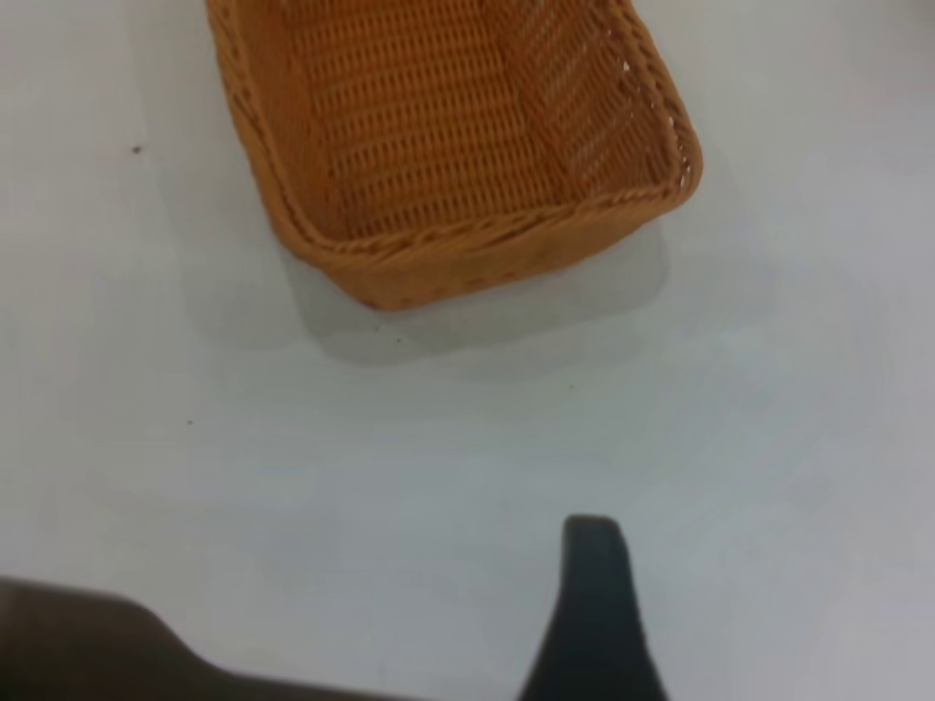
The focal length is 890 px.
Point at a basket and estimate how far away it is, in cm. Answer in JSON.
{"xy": [440, 145], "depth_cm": 51.1}
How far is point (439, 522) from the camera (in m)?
0.424
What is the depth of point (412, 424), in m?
0.446
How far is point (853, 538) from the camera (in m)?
0.434
